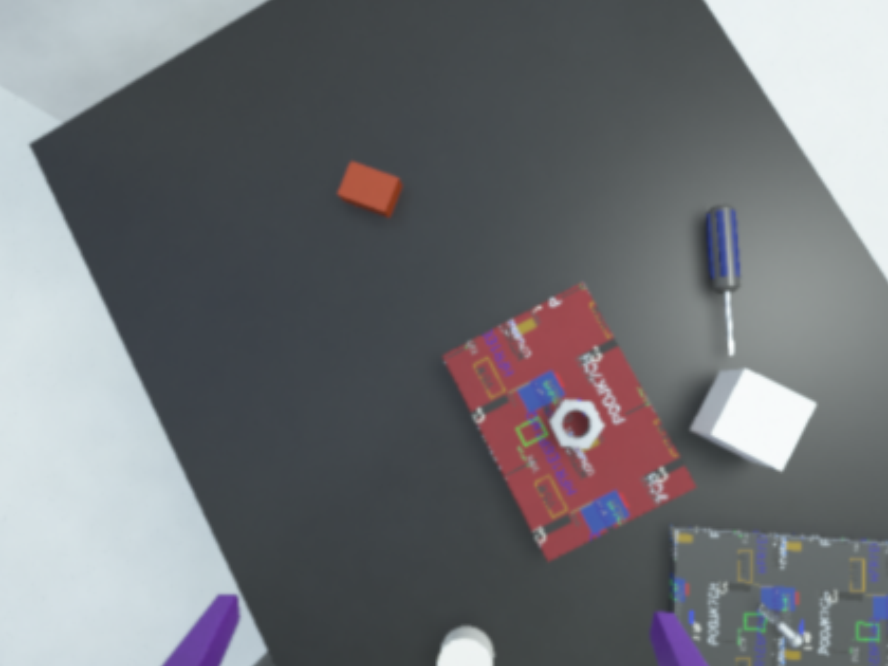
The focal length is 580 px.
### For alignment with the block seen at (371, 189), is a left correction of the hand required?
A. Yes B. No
A. Yes

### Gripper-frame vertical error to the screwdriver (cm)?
0.4 cm up

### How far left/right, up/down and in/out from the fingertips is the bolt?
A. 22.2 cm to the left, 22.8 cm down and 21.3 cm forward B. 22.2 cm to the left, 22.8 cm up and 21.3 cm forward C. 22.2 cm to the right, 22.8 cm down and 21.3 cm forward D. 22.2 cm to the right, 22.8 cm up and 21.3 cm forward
C. 22.2 cm to the right, 22.8 cm down and 21.3 cm forward

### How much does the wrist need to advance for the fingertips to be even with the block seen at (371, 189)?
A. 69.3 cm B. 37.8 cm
B. 37.8 cm

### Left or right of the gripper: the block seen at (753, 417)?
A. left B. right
B. right

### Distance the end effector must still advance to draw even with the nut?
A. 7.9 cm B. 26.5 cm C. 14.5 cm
B. 26.5 cm

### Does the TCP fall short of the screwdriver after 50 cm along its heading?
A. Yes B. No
B. No

